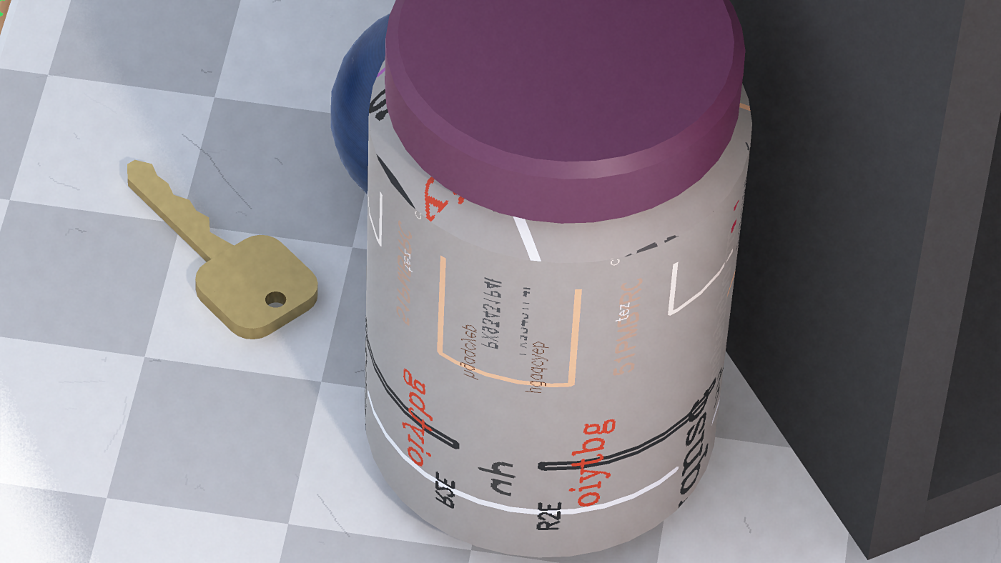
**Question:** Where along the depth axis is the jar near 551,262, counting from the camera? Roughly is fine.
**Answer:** 68 centimetres

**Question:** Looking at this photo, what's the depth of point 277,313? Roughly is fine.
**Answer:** 78 centimetres

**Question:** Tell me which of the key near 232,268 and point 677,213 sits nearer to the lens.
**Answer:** point 677,213

